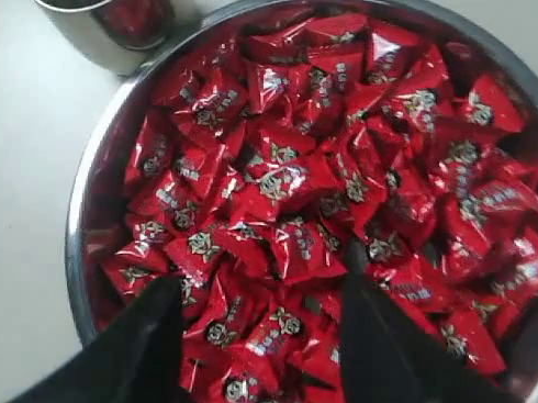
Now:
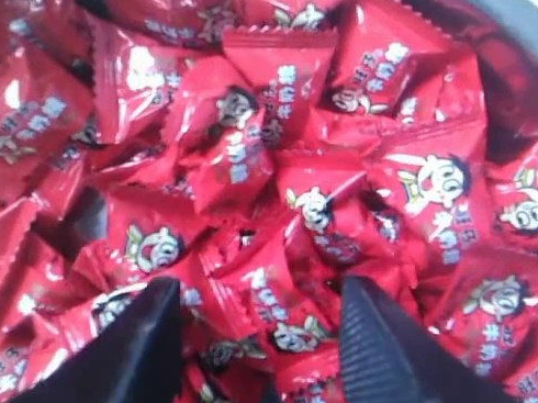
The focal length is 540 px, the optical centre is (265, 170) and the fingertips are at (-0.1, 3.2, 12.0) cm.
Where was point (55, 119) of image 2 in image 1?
[233, 100]
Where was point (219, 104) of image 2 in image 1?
[309, 74]
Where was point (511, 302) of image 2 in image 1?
[472, 157]
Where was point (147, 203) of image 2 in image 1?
[279, 134]
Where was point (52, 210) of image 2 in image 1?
[230, 155]
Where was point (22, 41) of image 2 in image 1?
[217, 66]
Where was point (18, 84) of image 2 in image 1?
[216, 85]
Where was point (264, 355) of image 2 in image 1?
[347, 208]
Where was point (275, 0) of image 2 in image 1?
[330, 34]
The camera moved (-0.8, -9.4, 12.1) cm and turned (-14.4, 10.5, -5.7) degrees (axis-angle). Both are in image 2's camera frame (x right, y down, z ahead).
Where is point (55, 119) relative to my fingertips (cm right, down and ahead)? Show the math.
In image 1: (233, 100)
Lens distortion: small
With the camera's turn undone = (233, 100) rotated by (14.4, -10.5, 5.7) degrees = (140, -59)
Shift in y = -59 - 119 = -178 px
Pixels from centre = -59 - 170 = -229 px
Depth = (focal length * move down - pixels from centre * move ahead) / shift = (540 * (-9.4) - (-229) * 12.1) / (-178) = (-5076 - (-2770.9)) / (-178) = -2305.1 / (-178) = 12.9 cm
Right of the camera = (x - centre x) * depth / focal length = (55 - 265) * 12.9 / 540 = -5.0 cm
Down from the camera = (y - centre y) * depth / focal length = (119 - 170) * 12.9 / 540 = -1.2 cm
Offset = (right, down, depth) - fingertips = (-5.0, -1.2, 12.9) - (-0.1, 3.2, 12.0) = (-4.9, -4.4, 0.9) cm
Between the fingers? no
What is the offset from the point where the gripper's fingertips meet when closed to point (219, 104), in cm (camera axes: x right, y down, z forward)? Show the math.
In image 1: (309, 74)
Lens distortion: small
With the camera's turn undone = (309, 74) rotated by (14.4, -10.5, 5.7) degrees = (226, -76)
Shift in y = -76 - 104 = -180 px
Pixels from centre = -76 - 170 = -246 px
Depth = (focal length * move down - pixels from centre * move ahead) / shift = (540 * (-9.4) - (-246) * 12.1) / (-180) = (-5076 - (-2976.6)) / (-180) = -2099.4 / (-180) = 11.7 cm
Right of the camera = (x - centre x) * depth / focal length = (219 - 265) * 11.7 / 540 = -1.0 cm
Down from the camera = (y - centre y) * depth / focal length = (104 - 170) * 11.7 / 540 = -1.4 cm
Offset = (right, down, depth) - fingertips = (-1.0, -1.4, 11.7) - (-0.1, 3.2, 12.0) = (-0.9, -4.6, -0.3) cm
Between the fingers? no
